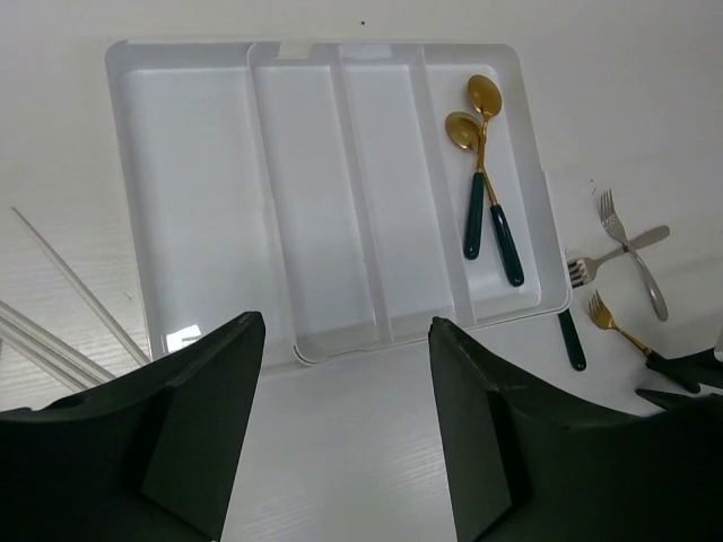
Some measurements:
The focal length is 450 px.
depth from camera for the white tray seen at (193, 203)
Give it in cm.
36.8 centimetres.
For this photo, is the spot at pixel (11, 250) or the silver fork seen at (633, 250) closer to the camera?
The spot at pixel (11, 250).
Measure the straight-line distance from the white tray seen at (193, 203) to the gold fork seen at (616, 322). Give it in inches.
17.7 inches.
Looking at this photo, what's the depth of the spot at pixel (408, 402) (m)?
0.408 metres.
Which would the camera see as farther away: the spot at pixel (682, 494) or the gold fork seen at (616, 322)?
The gold fork seen at (616, 322).
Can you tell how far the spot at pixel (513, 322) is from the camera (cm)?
44.7 centimetres.
